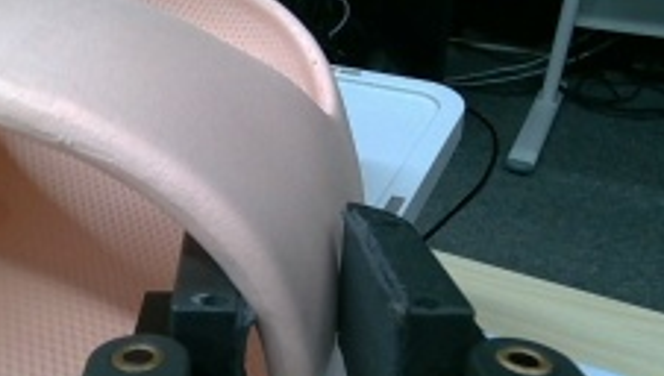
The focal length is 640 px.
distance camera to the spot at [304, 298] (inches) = 3.4
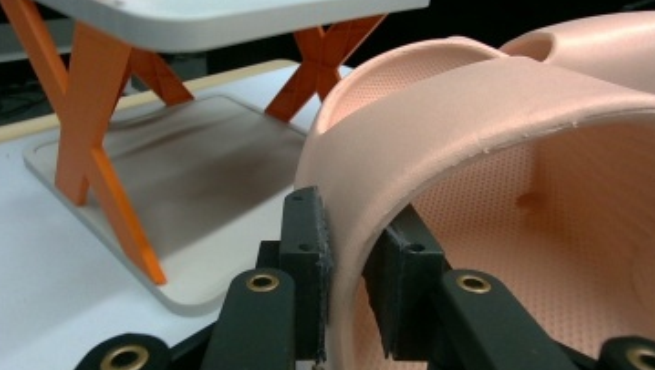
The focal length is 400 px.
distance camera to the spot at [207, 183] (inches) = 13.4
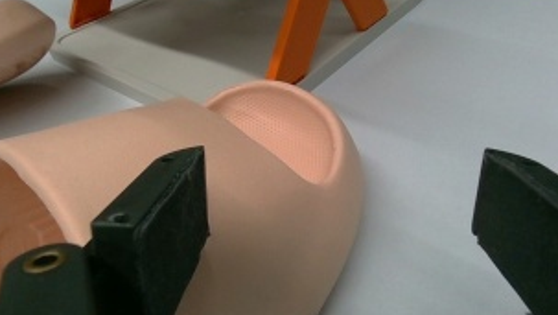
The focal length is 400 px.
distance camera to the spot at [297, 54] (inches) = 9.3
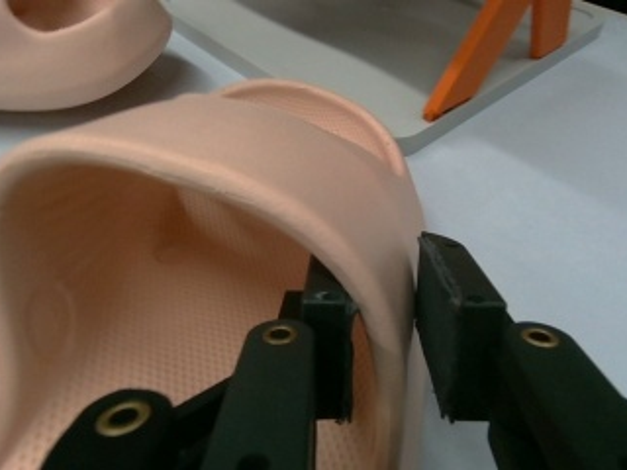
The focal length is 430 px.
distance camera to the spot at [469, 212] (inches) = 7.2
